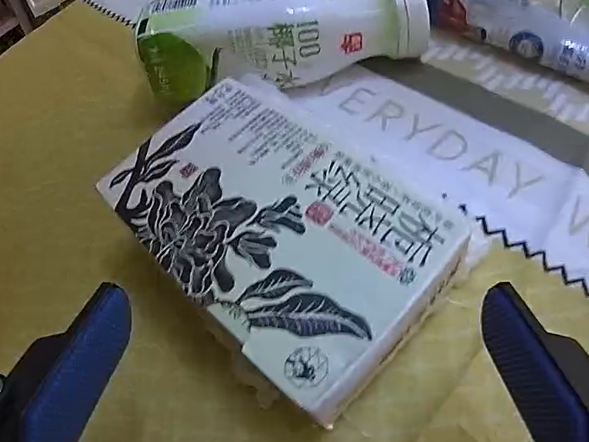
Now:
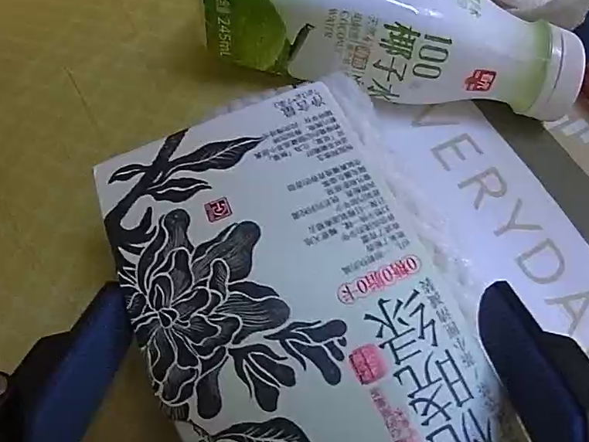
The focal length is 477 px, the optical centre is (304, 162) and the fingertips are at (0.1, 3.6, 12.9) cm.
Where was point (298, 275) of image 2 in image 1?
[253, 182]
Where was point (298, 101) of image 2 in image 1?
[217, 93]
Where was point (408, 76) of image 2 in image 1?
[299, 59]
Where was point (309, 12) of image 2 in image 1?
[214, 39]
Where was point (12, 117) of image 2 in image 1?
[19, 194]
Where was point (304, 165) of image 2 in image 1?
[234, 124]
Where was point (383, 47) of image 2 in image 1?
[272, 44]
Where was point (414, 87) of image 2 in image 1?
[308, 67]
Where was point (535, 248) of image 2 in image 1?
[440, 139]
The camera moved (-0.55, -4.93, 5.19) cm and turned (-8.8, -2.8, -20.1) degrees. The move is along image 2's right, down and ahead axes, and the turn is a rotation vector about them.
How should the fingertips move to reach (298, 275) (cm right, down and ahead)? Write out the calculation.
Same point in image 1: (253, 182)
Lens distortion: small
Corrected for the turn = (253, 182) rotated by (8.8, 2.8, 20.1) degrees = (285, 95)
Disparity in y = 95 - 275 = -180 px
Pixels from centre = 95 - 162 = -67 px
Depth = (focal length · move down - pixels from centre · move ahead) / disparity = (477 · (-4.93) - (-67) · 5.19) / (-180) = (-2351.61 - (-347.73)) / (-180) = -2003.88 / (-180) = 11.1 cm
Right of the camera = (x - centre x) · depth / focal length = (298 - 304) · 11.1 / 477 = -0.1 cm
Down from the camera = (y - centre y) · depth / focal length = (275 - 162) · 11.1 / 477 = 2.6 cm
From the fingertips = (right, down, depth) - fingertips = (-0.1, 2.6, 11.1) - (0.1, 3.6, 12.9) = (-0.2, -1.0, -1.8) cm
Between the fingers? maybe
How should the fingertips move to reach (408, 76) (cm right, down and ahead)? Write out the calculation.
Same point in image 1: (299, 59)
Lens distortion: small
Corrected for the turn = (299, 59) rotated by (8.8, 2.8, 20.1) degrees = (373, -11)
Disparity in y = -11 - 76 = -87 px
Pixels from centre = -11 - 162 = -173 px
Depth = (focal length · move down - pixels from centre · move ahead) / disparity = (477 · (-4.93) - (-173) · 5.19) / (-87) = (-2351.61 - (-897.87)) / (-87) = -1453.74 / (-87) = 16.7 cm
Right of the camera = (x - centre x) · depth / focal length = (408 - 304) · 16.7 / 477 = 3.6 cm
Down from the camera = (y - centre y) · depth / focal length = (76 - 162) · 16.7 / 477 = -3.0 cm
From the fingertips = (right, down, depth) - fingertips = (3.6, -3.0, 16.7) - (0.1, 3.6, 12.9) = (3.5, -6.6, 3.8) cm
Between the fingers? no
